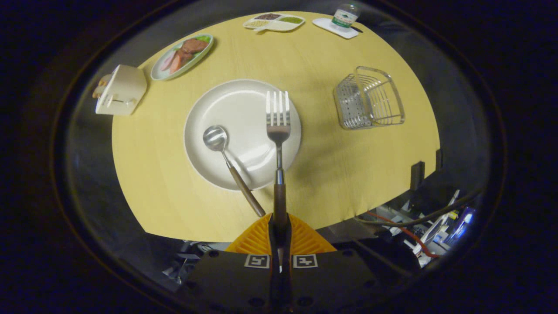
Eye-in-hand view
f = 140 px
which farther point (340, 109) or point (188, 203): point (188, 203)
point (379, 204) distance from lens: 26.5 cm
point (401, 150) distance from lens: 25.2 cm
